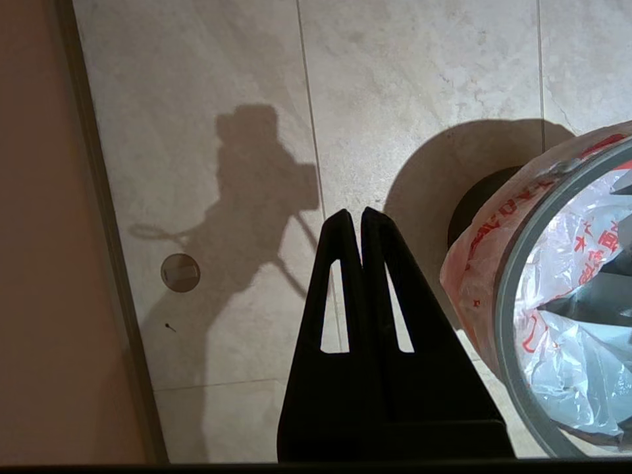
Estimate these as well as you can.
<question>Give the depth of the spot at pixel (236, 23) relative to the camera. I need it in cm.</question>
<answer>60.2</answer>
<question>Which one is more in the foreground, the spot at pixel (60, 258) or the spot at pixel (194, 39)?</question>
<answer>spot at pixel (60, 258)</answer>
<question>If you measured from the camera, would the spot at pixel (153, 20) or the spot at pixel (94, 441) be closer?</question>
<answer>spot at pixel (94, 441)</answer>
<question>What depth does the camera see the spot at pixel (110, 380) at in cm?</question>
<answer>58.5</answer>
<question>Give me the range from the camera to the spot at pixel (299, 207). I need it in cm.</question>
<answer>62.9</answer>
